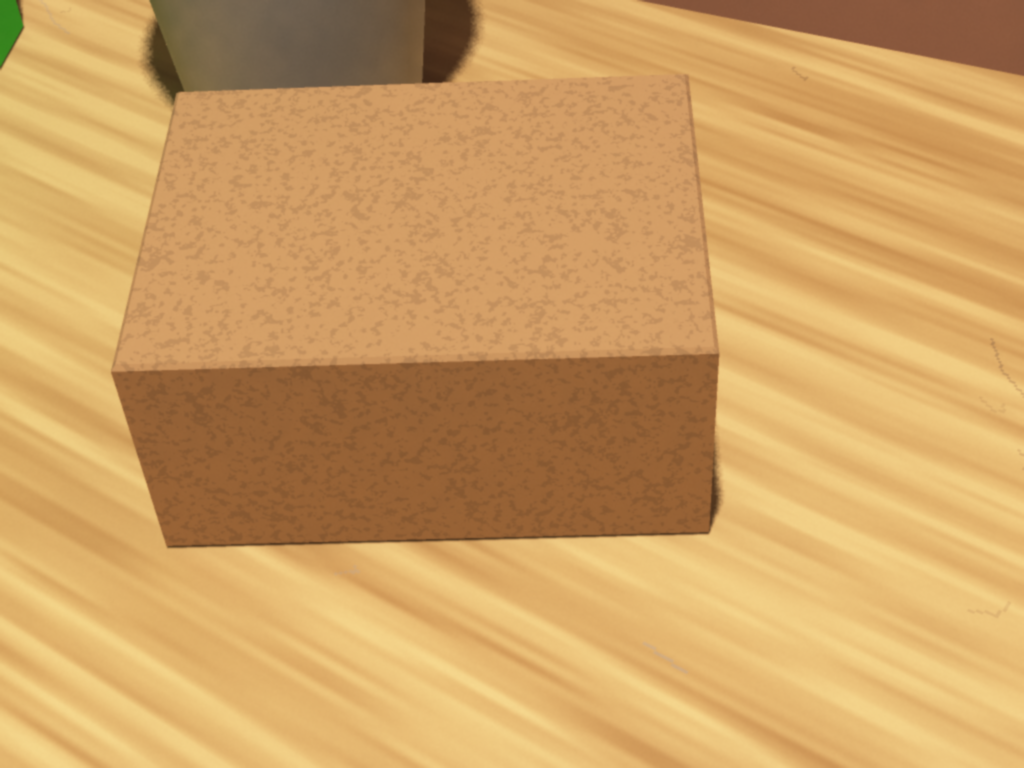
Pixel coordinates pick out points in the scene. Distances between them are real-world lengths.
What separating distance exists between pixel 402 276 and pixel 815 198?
0.117 meters

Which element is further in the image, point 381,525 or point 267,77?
point 267,77

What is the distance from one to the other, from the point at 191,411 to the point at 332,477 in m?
0.027

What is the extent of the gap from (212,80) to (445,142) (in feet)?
0.248

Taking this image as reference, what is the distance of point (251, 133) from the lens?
308 millimetres

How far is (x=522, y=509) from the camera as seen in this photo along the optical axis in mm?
293

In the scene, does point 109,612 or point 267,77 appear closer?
point 109,612

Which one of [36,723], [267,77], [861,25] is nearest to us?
[36,723]

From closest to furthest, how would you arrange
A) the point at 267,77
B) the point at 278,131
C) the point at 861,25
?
the point at 278,131 < the point at 267,77 < the point at 861,25

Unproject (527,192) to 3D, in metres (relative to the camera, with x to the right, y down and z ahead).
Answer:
(0.003, -0.033, 0.293)

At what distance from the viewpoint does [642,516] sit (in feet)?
0.965

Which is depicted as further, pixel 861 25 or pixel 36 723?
pixel 861 25

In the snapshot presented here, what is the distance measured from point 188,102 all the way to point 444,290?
73 millimetres

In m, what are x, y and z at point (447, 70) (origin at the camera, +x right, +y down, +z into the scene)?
(-0.015, -0.074, 0.397)

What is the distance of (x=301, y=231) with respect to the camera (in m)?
0.289

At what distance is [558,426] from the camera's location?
27.7 cm

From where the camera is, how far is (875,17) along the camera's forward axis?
0.390 meters

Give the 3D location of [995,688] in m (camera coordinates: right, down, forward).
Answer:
(0.079, 0.049, 0.273)

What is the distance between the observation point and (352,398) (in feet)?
0.895

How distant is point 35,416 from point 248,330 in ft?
0.244

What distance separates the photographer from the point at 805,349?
328 millimetres

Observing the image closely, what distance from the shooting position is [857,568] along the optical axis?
0.291m

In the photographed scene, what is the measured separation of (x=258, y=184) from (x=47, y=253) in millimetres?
82
